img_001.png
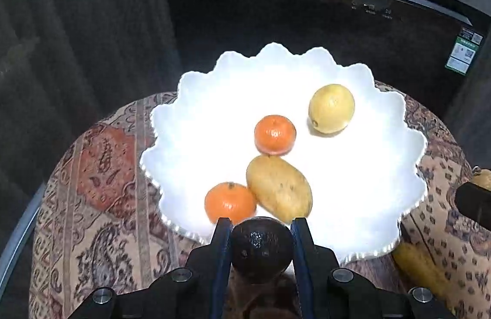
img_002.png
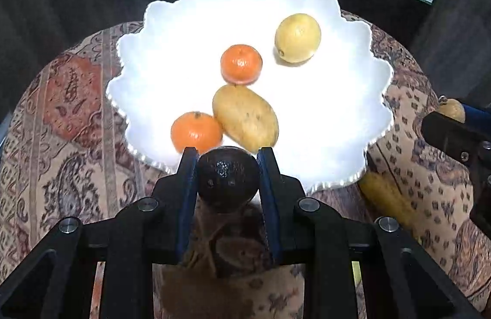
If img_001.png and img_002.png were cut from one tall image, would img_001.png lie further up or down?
up
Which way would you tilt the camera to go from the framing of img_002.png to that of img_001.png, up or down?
up
